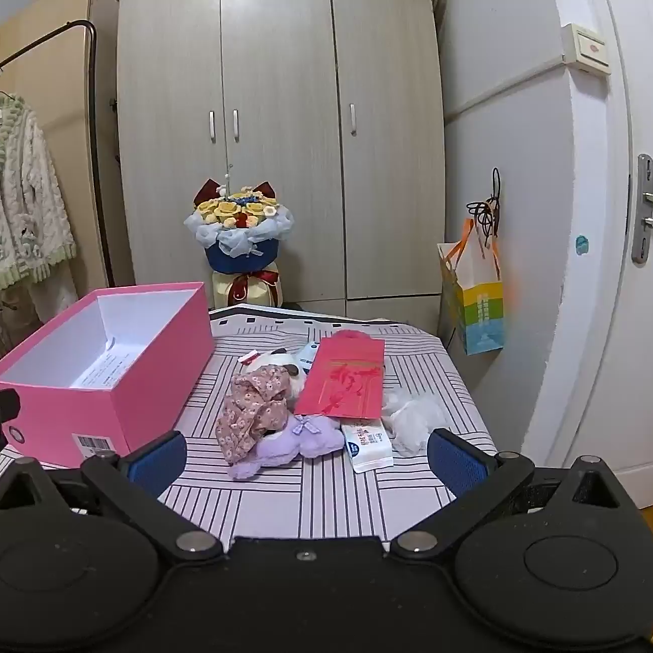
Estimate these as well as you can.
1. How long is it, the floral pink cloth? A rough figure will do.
10 cm
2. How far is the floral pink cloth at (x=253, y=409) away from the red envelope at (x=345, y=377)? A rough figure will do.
14 cm
